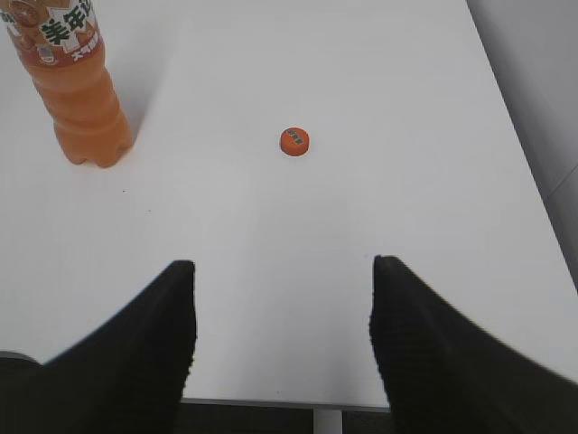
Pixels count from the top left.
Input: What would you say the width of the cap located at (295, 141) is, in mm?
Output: 28 mm, roughly.
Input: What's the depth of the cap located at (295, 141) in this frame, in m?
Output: Roughly 0.42 m.
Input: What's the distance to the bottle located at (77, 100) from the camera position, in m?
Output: That's 0.33 m.
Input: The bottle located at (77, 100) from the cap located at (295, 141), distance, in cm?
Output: They're about 19 cm apart.
